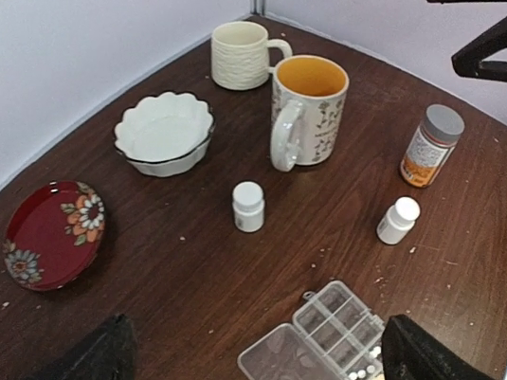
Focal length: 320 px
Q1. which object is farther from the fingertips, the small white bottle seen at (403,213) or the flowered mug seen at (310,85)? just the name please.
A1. The flowered mug

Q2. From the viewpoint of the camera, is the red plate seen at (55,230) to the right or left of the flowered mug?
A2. Left

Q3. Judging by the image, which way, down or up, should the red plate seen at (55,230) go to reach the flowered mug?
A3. Up

